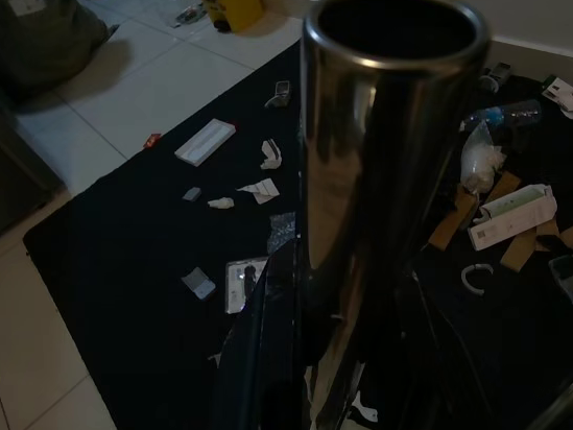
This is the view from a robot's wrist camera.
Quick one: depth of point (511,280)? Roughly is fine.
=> The camera is 69 cm from point (511,280).
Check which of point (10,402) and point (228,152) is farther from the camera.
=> It's point (228,152).
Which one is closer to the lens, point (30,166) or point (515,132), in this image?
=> Going with point (515,132).
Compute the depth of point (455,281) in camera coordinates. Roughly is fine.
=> Depth: 71 cm.
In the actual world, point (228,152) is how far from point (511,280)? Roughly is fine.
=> I get 72 cm.
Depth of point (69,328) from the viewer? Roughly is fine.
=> Point (69,328) sits about 86 cm away.
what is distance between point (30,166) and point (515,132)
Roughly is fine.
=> It comes to 114 cm.
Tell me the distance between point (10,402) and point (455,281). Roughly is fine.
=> Around 84 cm.
